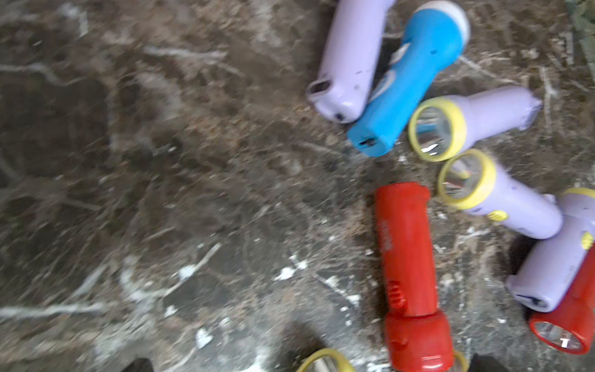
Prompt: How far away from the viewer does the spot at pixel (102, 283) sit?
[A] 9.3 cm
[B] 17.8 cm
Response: B

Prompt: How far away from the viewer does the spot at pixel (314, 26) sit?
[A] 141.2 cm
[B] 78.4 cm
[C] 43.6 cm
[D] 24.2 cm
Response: D

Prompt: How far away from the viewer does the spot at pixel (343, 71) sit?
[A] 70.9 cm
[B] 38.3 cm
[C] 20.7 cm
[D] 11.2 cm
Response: C

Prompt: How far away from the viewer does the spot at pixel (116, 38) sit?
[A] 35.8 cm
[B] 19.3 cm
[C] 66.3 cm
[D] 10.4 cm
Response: B

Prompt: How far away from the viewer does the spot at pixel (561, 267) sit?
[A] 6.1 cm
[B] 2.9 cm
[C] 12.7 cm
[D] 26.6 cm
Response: D

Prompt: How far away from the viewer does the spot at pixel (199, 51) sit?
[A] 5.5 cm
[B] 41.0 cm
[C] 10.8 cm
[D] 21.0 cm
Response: D

